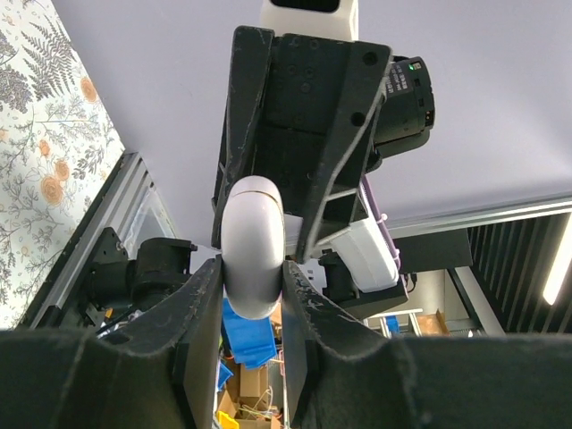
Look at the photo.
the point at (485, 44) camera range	65.0 cm
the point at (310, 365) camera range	6.6 cm
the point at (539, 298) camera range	352.7 cm
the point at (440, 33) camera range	64.0 cm
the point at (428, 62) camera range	66.5 cm
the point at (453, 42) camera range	64.9 cm
